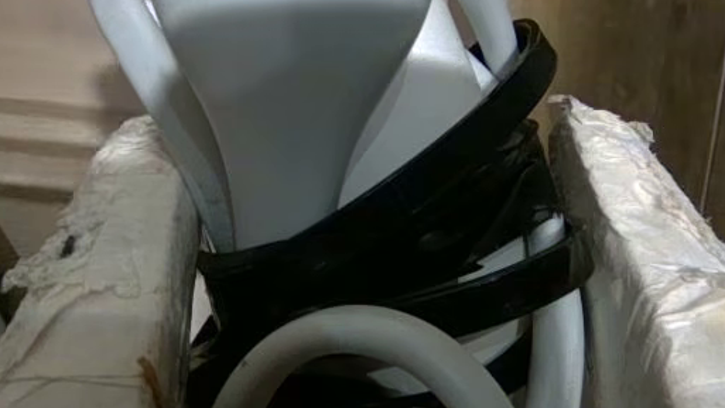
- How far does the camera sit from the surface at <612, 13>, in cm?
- I'd say 75.6 cm.
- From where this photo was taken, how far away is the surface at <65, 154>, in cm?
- Roughly 65.8 cm from the viewpoint.
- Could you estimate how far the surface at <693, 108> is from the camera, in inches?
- Somewhere near 24.9 in.
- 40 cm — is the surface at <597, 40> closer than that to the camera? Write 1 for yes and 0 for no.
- 0
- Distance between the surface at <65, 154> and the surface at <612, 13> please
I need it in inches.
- roughly 17.6 in
